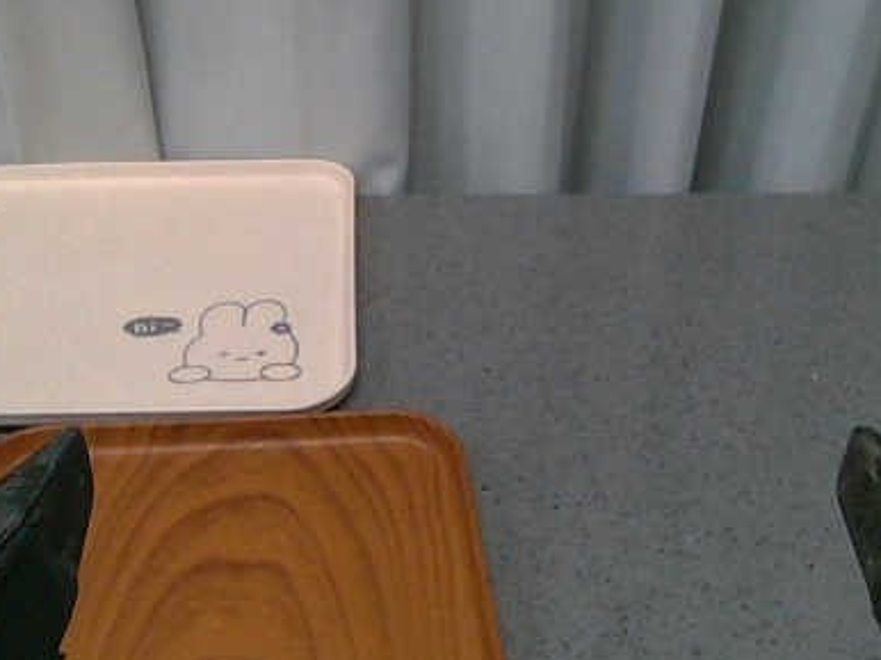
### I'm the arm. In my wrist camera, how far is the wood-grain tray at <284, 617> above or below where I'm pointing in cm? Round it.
down by 23

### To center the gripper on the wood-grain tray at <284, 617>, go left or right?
left

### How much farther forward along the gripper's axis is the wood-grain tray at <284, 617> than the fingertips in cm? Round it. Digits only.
15

